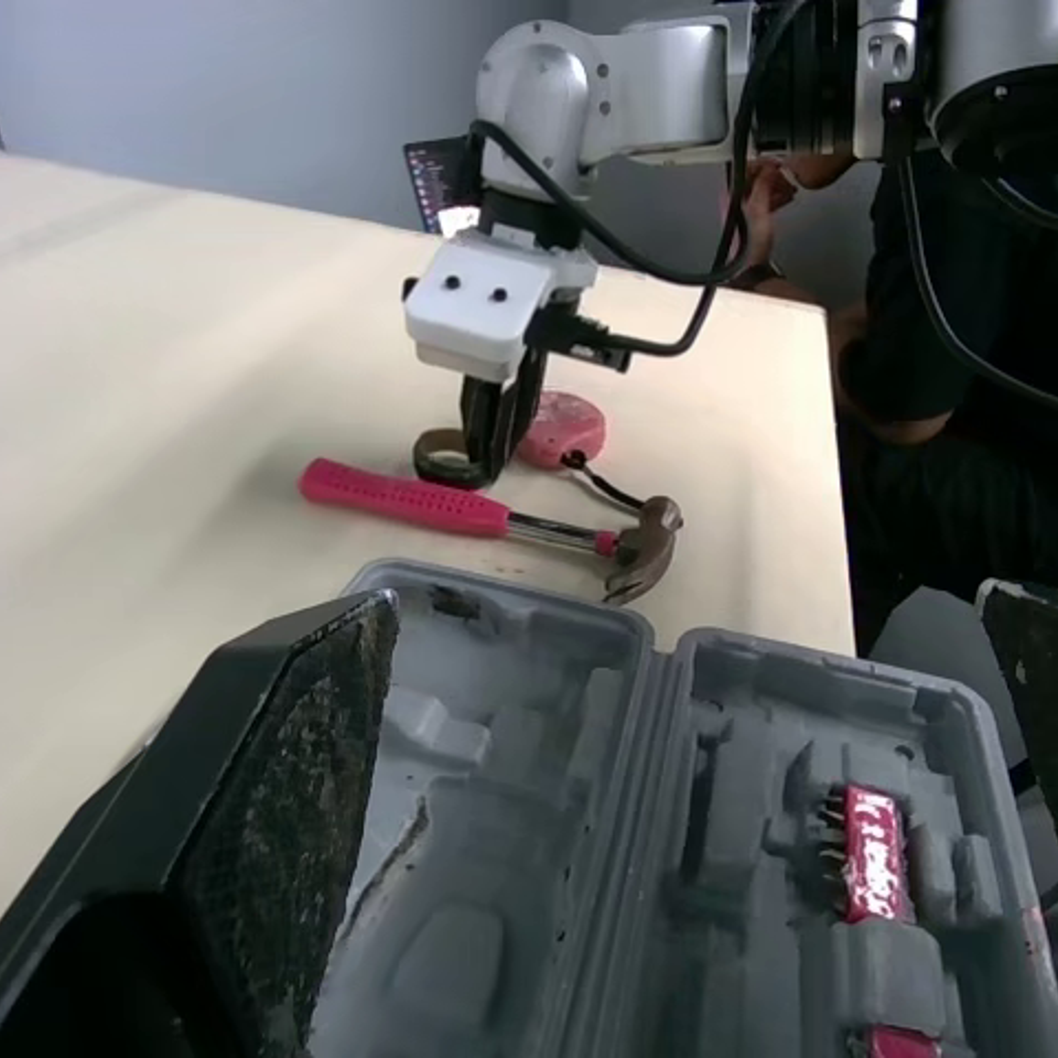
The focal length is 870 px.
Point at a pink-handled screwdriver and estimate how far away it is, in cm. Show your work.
Pixel: (413, 501)
Edges: (303, 477), (615, 547)
Span in pixels = sqrt((615 - 303)^2 + (547 - 477)^2) = 320 px
True span ≈ 15.0 cm
Depth = focal length * true span / span in pixels = 870 * 15.0 / 320 = 40.8 cm
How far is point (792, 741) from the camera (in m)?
0.305
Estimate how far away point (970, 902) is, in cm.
25.5
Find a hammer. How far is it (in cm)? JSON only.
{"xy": [642, 552], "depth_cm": 38.5}
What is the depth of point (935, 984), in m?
0.228
